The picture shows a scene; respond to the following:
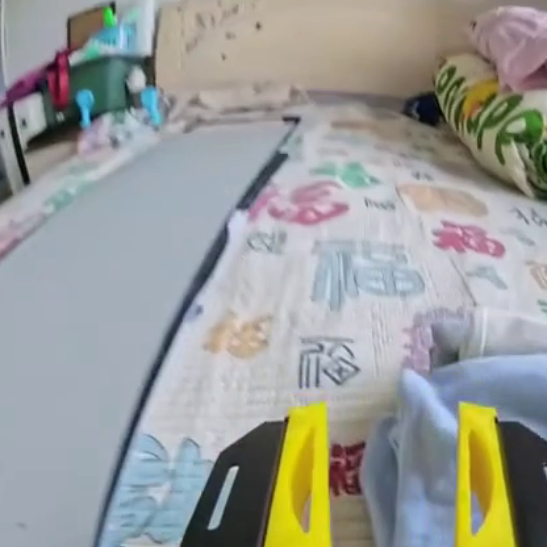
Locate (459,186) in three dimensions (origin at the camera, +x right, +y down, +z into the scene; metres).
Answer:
(0.692, -0.387, 1.383)

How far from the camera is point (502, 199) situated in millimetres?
1308

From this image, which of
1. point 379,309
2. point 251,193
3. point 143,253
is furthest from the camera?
point 251,193

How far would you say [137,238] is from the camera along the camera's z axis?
0.98m

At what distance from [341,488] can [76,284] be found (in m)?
0.72

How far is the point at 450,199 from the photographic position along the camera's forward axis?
1.23m

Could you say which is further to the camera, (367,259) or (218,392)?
(367,259)

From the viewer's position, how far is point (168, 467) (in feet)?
1.44

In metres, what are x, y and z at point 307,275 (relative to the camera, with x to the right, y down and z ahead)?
(0.068, 0.004, 0.787)

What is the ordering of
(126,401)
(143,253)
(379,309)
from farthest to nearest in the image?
(143,253) → (379,309) → (126,401)

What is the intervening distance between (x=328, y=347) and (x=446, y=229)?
62.1 cm

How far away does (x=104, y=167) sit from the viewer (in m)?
1.83

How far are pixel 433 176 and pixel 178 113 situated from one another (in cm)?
212.7

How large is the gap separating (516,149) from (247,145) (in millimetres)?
1148

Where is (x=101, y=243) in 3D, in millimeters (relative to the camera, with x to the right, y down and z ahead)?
(-448, -102, 989)

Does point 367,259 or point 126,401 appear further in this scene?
point 367,259

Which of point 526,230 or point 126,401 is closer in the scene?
point 126,401

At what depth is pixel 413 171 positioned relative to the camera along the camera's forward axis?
1.49m

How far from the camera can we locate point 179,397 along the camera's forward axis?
535 millimetres

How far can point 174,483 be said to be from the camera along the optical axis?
41.8 cm

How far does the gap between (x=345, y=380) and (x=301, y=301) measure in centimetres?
21.3

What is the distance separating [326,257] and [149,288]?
378mm

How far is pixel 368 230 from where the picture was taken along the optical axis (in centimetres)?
97.1
